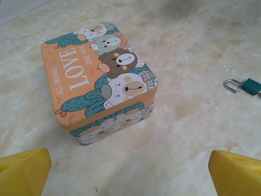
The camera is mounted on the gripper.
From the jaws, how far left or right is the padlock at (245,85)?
18.9 cm right.
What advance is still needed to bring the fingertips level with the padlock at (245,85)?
Approximately 17.4 cm.
